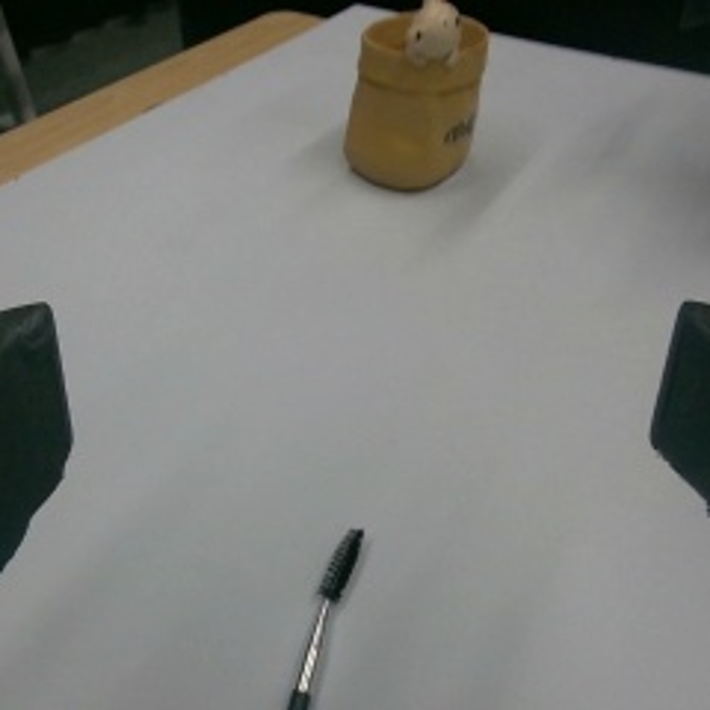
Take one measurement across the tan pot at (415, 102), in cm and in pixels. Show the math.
Actual size ≈ 7.1 cm
Edges: (356, 90), (476, 110)
Size in the image = √((476 − 356)² + (110 − 90)²) = 122 px
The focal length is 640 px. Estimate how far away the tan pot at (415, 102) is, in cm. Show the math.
Distance from the camera = focal length × actual size / size in the image = 640 × 7.1 / 122 = 37.2 cm
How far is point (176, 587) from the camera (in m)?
0.216
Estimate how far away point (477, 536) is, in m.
0.229
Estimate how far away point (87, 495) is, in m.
0.241
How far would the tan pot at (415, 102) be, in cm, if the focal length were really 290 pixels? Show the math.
Distance from the camera = focal length × actual size / size in the image = 290 × 7.1 / 122 = 16.9 cm
